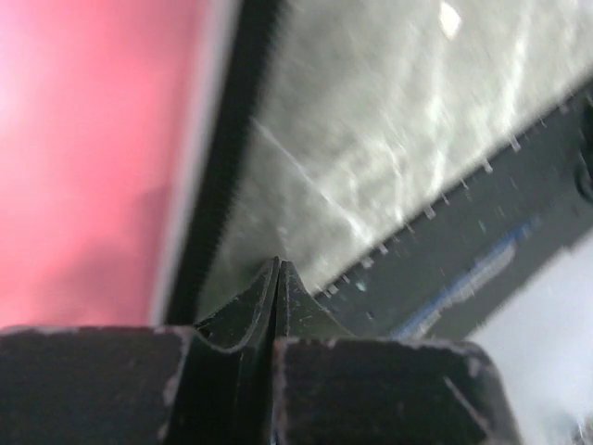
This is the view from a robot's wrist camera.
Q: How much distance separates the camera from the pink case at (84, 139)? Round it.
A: 11 cm
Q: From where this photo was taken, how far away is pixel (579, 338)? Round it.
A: 35 cm
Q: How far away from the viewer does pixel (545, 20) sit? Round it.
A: 17 cm
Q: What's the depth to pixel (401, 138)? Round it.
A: 16 cm
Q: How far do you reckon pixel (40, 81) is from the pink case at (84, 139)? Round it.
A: 2 cm
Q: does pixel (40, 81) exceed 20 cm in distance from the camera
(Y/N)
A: N
